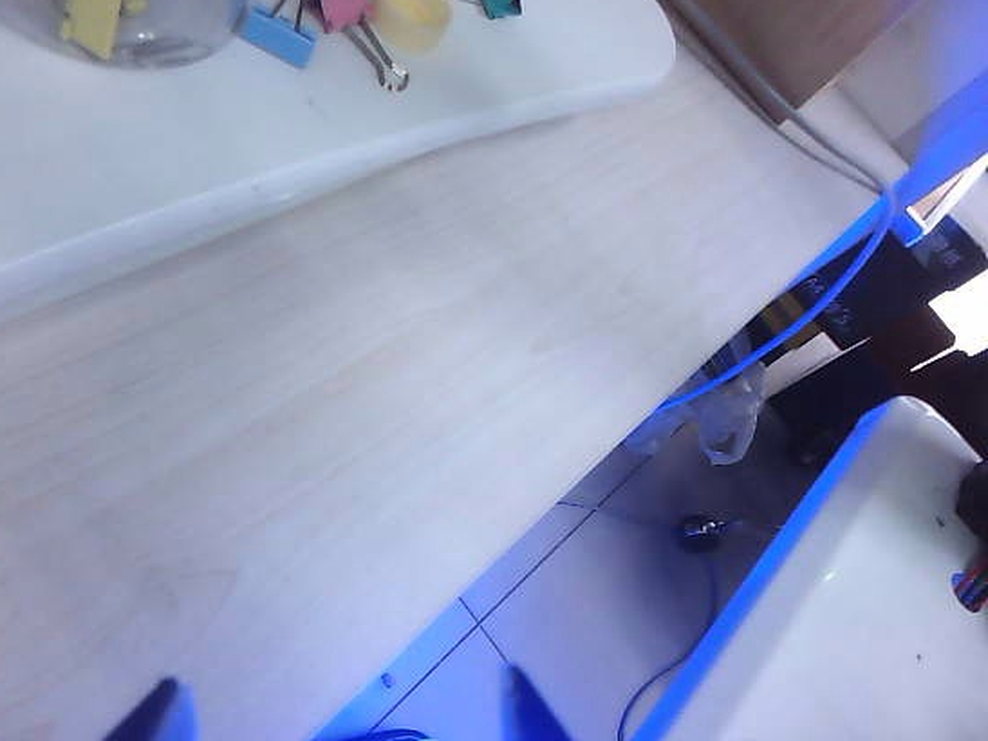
To be in line with the blue clip at pixel (268, 29), the fingertips should slide five centimetres to the left.
To be level with the blue clip at pixel (268, 29), the gripper must still advance twenty-six centimetres.
